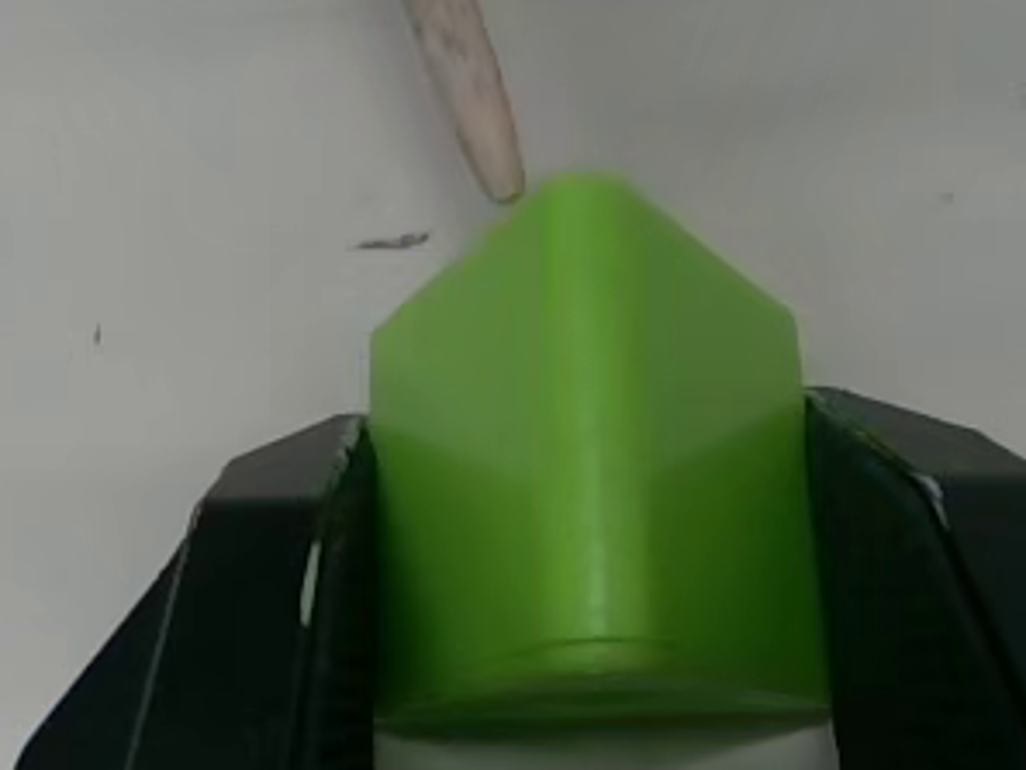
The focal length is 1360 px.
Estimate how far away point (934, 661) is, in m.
0.071
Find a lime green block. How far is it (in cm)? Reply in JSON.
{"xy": [589, 385], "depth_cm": 7.9}
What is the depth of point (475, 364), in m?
0.088
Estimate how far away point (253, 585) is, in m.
0.072
